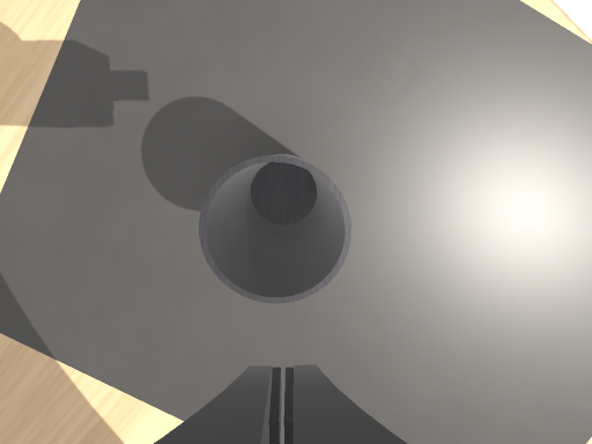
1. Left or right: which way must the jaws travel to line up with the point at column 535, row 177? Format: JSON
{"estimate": "right"}
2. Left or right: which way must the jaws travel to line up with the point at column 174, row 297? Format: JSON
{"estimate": "left"}
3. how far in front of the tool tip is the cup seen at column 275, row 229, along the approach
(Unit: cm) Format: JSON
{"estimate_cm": 20.9}
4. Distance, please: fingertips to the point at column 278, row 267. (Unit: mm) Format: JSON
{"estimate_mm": 154}
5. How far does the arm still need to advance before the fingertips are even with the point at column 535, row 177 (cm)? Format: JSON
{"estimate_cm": 21.9}
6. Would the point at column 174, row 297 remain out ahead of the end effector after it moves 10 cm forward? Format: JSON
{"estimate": true}
